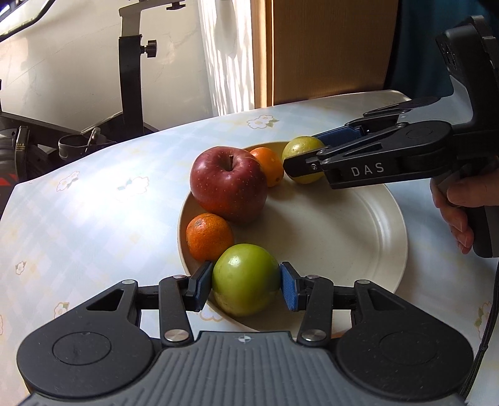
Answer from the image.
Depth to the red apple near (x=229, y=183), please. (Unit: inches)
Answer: 6.5
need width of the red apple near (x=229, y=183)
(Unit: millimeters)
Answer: 62
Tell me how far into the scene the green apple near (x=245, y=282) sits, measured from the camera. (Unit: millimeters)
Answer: 124
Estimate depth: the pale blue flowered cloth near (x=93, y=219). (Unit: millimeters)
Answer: 226
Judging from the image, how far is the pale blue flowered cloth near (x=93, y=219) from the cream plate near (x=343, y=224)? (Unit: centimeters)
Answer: 26.5
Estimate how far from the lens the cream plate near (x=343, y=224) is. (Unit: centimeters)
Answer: 20.0
